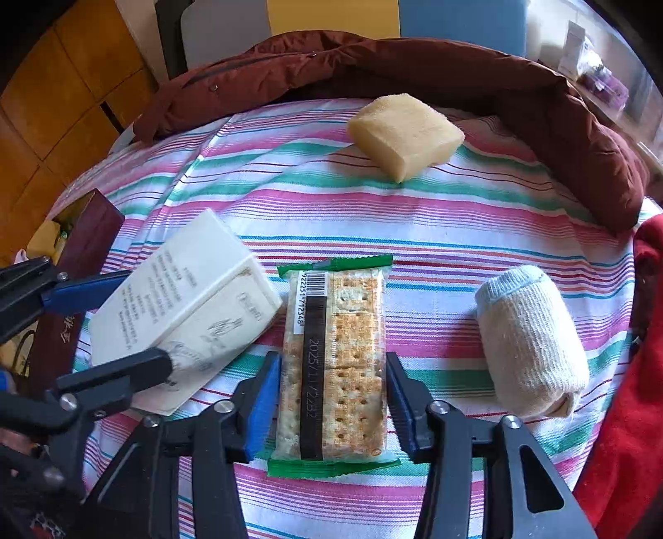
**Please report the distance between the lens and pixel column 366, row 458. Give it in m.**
around 0.087 m

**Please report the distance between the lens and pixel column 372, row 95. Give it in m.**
around 0.229 m

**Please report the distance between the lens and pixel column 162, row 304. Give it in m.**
around 0.087 m

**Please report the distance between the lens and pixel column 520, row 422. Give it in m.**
around 0.061 m

